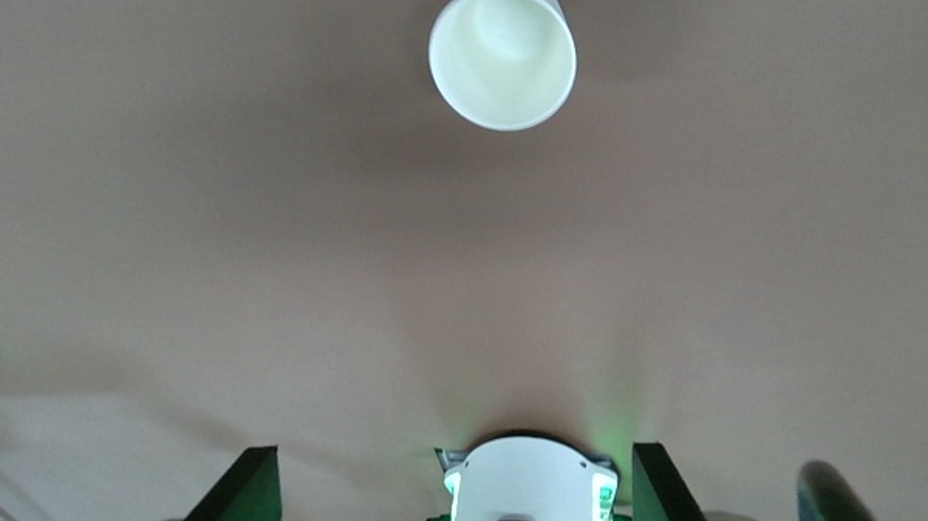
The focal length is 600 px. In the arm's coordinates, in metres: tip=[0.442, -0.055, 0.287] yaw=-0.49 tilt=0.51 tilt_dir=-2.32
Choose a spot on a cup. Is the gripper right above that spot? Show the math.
Cup: at (503, 56)
Going straight down, the gripper lands at: (523, 133)
Error right in the image: about -0.020 m
Error up in the image: about 0.019 m
Image right, in the arm's axes = (cos(yaw), sin(yaw)) = (cos(-0.49), sin(-0.49)) = (0.882, -0.471)
Image up, in the arm's axes = (-sin(yaw), cos(yaw)) = (0.471, 0.882)
Move = error right * image right + error up * image up = -0.020 * (0.882, -0.471) + 0.019 * (0.471, 0.882) = (-0.009, 0.026) m
New position = tip + move = (0.442, -0.055) + (-0.009, 0.026) = (0.433, -0.029) m
Distance to move = sqrt((-0.009)^2 + 0.026^2) = 0.028 m
Lined up (within 0.02 m)? 0.028 >= 0.02, so no
